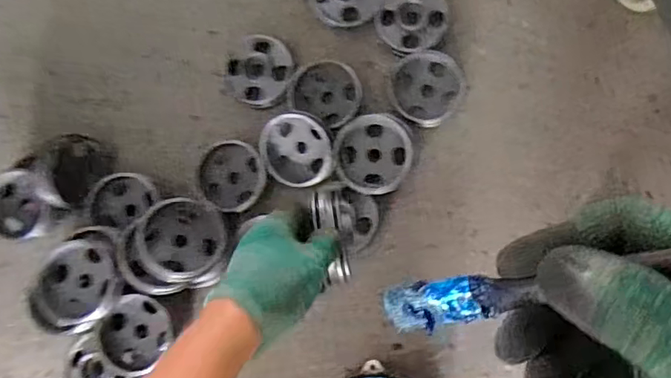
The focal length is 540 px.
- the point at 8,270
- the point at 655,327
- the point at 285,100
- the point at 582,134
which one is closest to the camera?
the point at 655,327

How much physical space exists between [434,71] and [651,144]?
26.7 cm

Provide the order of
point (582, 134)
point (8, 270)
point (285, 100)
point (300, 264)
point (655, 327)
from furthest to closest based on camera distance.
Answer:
point (8, 270) → point (285, 100) → point (582, 134) → point (300, 264) → point (655, 327)

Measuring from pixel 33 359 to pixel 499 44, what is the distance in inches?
28.04

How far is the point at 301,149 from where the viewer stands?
66.7cm

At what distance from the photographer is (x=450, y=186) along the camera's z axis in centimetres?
63.7

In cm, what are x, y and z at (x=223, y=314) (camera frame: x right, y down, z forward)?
(-7.8, 8.9, 39.0)

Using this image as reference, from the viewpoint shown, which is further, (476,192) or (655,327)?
(476,192)

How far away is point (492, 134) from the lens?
2.071 feet

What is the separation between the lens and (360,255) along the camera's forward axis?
642 mm

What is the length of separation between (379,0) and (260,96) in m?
0.189

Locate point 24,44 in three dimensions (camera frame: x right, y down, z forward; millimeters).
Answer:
(-400, -188, 744)

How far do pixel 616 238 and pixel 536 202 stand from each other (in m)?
0.455

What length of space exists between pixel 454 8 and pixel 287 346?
1.512ft

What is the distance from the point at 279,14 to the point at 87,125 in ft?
0.956

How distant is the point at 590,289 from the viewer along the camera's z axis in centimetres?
16.7

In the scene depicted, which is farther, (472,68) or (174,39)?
(174,39)

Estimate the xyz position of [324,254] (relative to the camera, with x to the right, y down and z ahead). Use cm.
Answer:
(-0.8, 5.1, 42.3)

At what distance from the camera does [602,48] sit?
623 mm

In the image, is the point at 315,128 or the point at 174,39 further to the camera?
the point at 174,39

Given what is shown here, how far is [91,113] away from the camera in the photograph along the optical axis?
0.744 m

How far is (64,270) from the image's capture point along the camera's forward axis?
639 mm

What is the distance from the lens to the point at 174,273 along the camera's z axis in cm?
60.9
